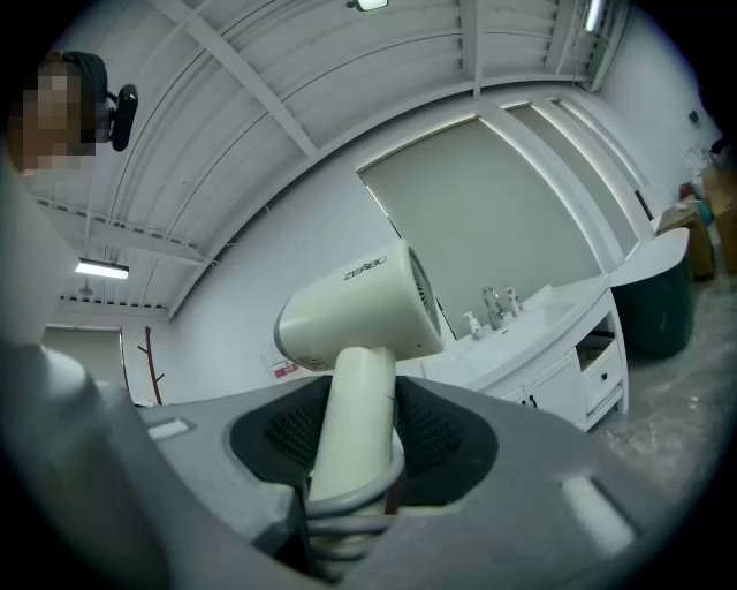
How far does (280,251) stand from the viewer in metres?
1.52

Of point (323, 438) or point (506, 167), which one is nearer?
point (323, 438)

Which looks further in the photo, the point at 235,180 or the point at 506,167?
the point at 235,180

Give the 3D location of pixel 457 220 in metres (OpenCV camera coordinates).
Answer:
(0.685, -0.561, 1.182)

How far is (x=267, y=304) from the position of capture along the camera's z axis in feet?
4.98

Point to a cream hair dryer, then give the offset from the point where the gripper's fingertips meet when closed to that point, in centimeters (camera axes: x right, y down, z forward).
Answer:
(362, 310), offset (0.4, -4.5, -2.2)

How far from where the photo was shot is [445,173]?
123.7cm

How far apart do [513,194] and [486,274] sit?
75.3 cm

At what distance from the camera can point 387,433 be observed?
0.241 feet

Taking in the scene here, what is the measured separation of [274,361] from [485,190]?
2.11 meters

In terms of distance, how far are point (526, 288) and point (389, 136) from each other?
5.622 ft

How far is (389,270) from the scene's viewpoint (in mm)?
84

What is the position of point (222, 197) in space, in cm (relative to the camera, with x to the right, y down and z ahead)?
(-147.7, -98.4, 132.5)

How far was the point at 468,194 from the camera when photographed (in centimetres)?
116.7

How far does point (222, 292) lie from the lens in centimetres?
181.8

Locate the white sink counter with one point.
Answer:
(541, 327)

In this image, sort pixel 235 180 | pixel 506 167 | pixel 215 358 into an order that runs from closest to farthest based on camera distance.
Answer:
pixel 506 167 < pixel 235 180 < pixel 215 358

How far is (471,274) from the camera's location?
1.12 metres

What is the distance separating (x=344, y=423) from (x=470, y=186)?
5.494 feet
